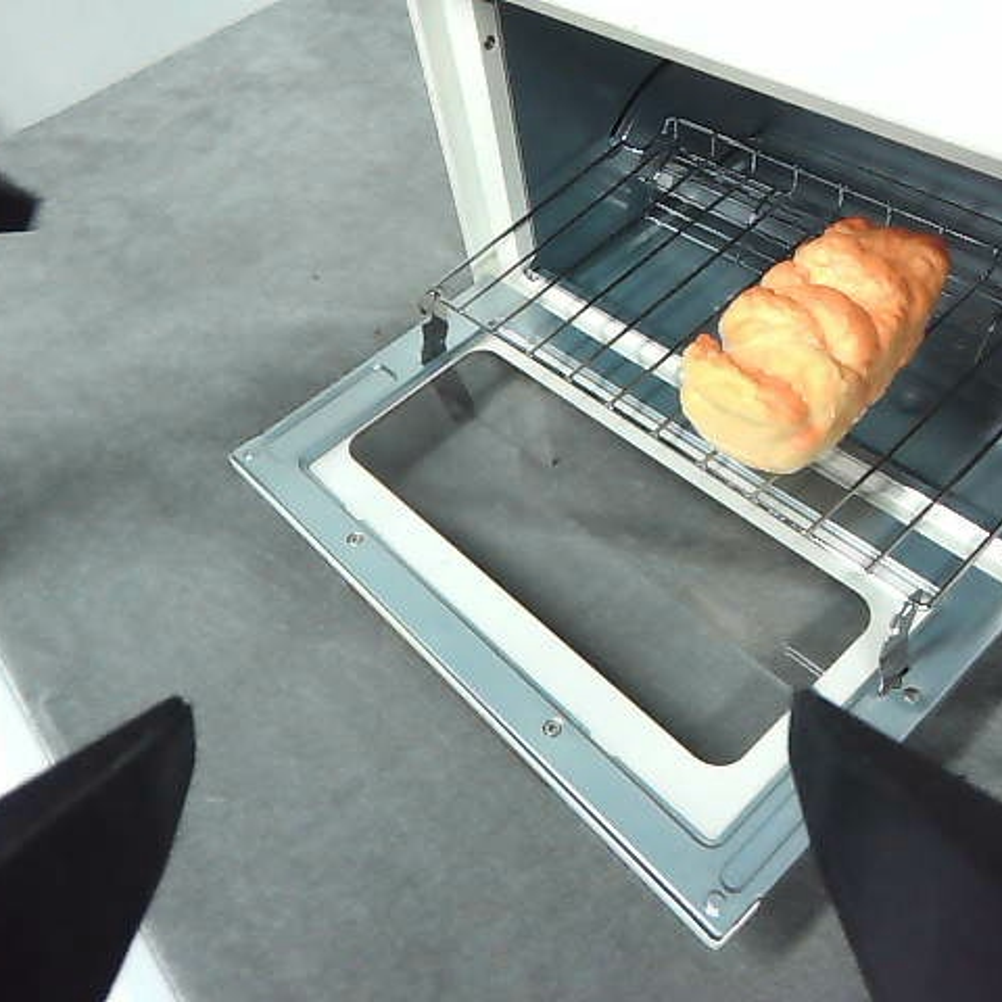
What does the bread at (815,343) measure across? Roughly 5.9 cm.
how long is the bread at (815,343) Roughly 10.4 cm.
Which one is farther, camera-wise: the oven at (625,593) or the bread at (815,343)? The oven.
